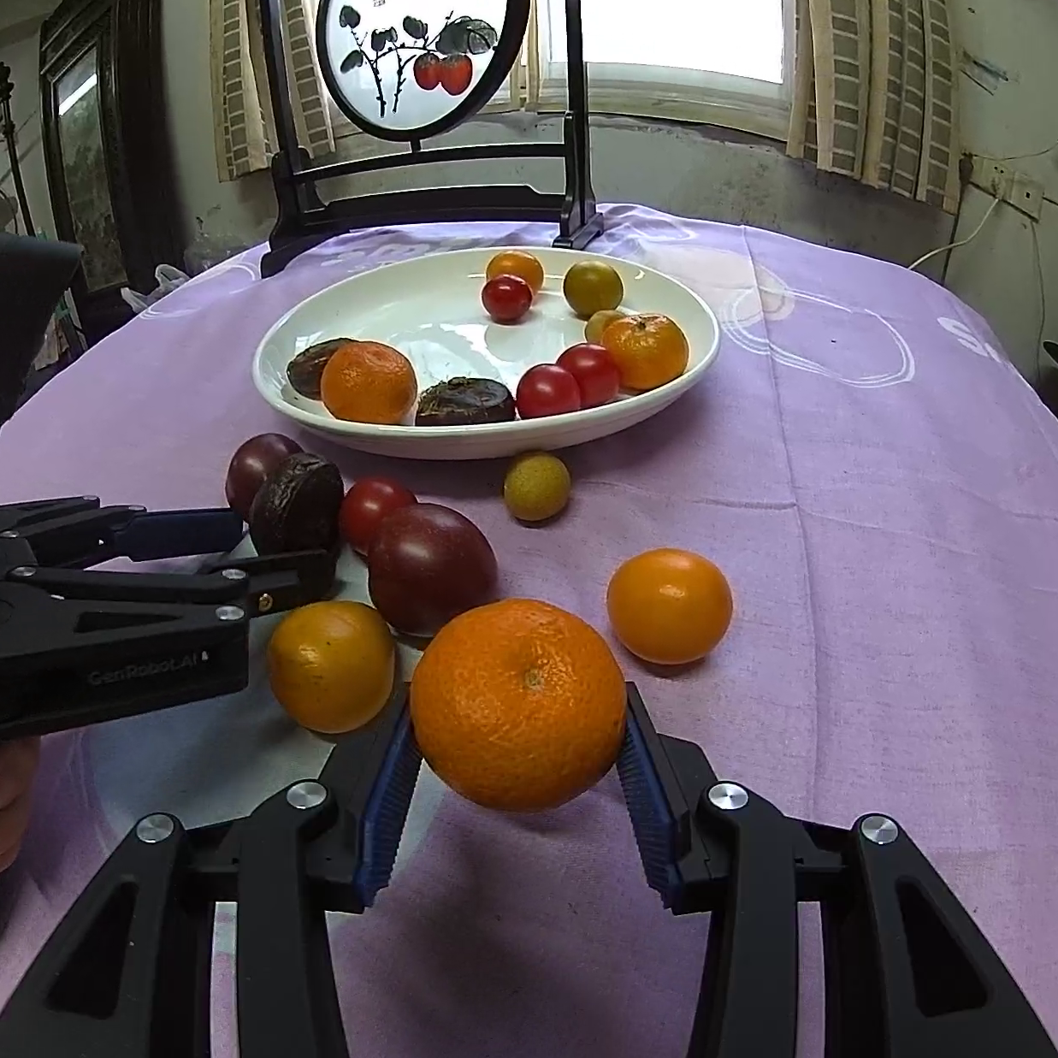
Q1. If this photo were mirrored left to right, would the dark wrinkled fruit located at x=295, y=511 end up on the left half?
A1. no

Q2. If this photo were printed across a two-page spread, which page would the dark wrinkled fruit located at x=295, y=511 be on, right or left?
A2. left

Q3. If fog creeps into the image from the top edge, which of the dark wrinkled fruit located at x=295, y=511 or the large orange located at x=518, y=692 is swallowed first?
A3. the dark wrinkled fruit

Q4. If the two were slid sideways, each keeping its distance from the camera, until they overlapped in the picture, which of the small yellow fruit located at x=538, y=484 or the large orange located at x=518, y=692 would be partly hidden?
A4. the small yellow fruit

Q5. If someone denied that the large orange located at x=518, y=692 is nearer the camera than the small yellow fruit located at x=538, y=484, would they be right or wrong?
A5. wrong

